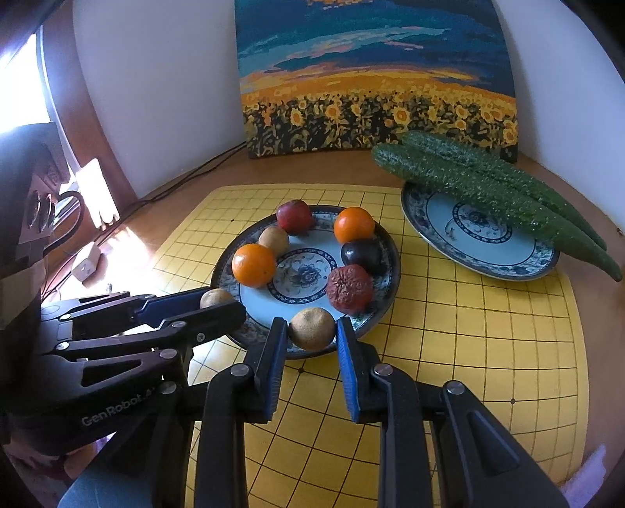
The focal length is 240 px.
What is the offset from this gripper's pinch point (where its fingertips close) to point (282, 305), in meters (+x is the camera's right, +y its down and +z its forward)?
(-0.023, -0.005, 0.043)

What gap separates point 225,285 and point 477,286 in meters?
0.201

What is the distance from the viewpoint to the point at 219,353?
0.514ft

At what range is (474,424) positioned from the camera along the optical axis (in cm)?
4.9

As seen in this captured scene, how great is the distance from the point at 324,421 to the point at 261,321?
0.081m

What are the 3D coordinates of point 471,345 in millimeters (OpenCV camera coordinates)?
(104, 54, 126)

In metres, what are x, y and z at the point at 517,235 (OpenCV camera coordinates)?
(0.198, -0.026, 0.170)

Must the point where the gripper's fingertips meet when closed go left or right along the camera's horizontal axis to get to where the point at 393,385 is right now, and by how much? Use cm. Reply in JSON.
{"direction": "right", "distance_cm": 2.6}

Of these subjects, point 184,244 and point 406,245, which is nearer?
point 406,245

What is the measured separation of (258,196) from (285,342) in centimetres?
23.2

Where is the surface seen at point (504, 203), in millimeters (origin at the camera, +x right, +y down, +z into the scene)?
(159, -50, 148)

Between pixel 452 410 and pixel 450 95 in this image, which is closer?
pixel 452 410

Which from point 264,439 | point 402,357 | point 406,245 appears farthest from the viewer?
point 406,245

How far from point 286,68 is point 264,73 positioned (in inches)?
1.68

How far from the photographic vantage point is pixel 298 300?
17.3cm

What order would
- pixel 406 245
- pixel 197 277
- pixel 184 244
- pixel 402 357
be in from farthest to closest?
pixel 184 244, pixel 197 277, pixel 406 245, pixel 402 357

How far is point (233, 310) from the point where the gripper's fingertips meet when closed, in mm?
48

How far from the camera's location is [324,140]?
361mm

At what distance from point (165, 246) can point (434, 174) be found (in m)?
0.313

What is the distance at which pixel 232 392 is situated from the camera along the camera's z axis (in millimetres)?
66

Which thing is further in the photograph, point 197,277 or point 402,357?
point 197,277

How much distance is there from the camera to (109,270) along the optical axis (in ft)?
0.883

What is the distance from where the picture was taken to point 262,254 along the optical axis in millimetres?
172

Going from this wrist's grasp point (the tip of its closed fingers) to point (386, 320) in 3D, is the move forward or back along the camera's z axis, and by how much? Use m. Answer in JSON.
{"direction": "forward", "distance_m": 0.024}

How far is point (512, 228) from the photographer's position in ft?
0.581

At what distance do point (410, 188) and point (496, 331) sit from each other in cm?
16.0

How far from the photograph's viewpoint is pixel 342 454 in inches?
3.95
